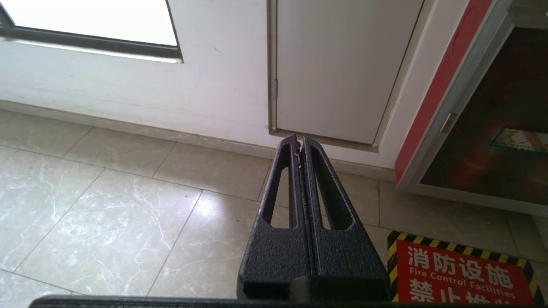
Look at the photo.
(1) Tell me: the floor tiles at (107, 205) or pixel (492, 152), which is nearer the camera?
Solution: pixel (492, 152)
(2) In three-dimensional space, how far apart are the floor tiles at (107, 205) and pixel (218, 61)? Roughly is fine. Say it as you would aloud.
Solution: ninety centimetres
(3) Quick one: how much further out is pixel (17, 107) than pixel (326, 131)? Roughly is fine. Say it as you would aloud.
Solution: forty-three centimetres
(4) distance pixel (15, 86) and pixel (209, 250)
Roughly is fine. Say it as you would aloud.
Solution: one hundred sixty-two centimetres
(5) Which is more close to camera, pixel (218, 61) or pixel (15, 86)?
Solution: pixel (218, 61)
